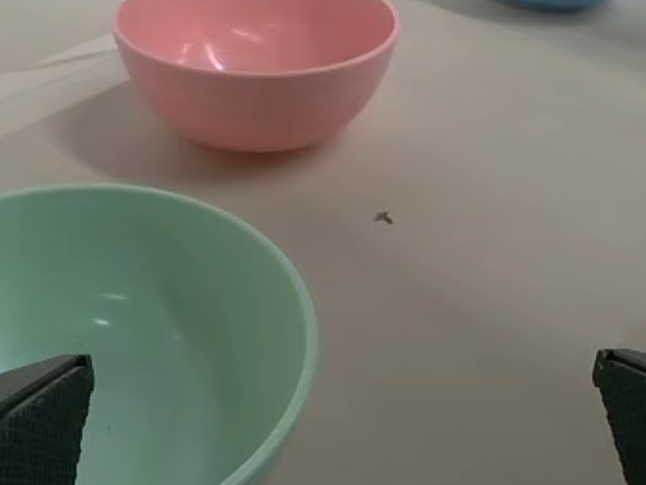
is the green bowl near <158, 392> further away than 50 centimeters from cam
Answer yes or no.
No.

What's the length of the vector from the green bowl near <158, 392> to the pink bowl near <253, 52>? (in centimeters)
24.2 centimeters.

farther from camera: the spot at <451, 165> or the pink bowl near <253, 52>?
The pink bowl near <253, 52>.

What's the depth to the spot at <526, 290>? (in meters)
0.280 meters.

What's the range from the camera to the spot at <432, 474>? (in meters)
0.210 meters.

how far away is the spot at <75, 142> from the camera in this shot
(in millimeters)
352 millimeters.

